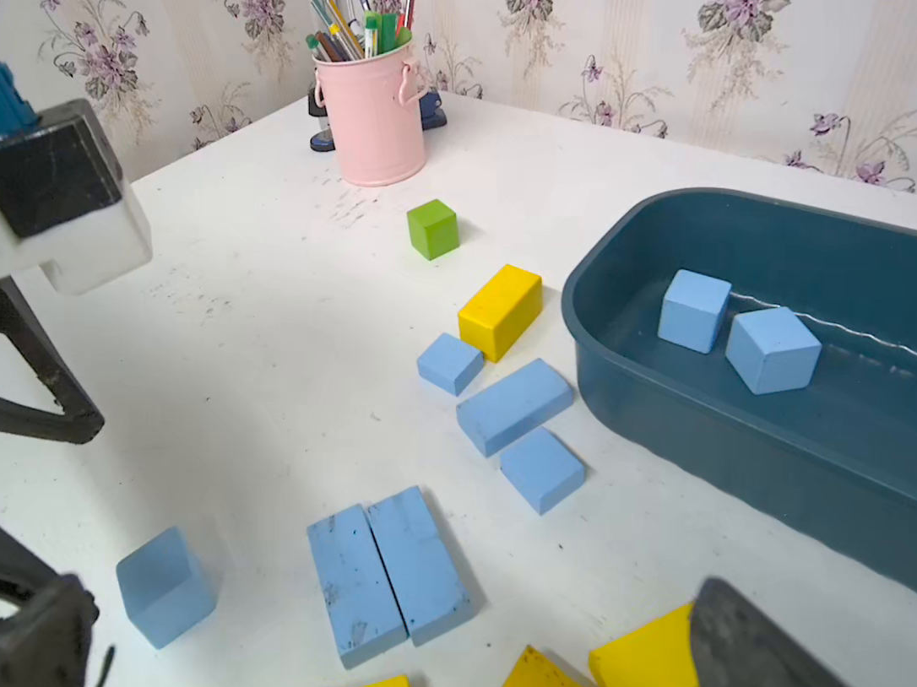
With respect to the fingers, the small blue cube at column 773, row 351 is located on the right.
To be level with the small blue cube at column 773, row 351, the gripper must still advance 19.6 centimetres.
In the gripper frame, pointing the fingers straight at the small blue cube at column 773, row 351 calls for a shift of 20.0 centimetres to the right and 7.6 centimetres down.
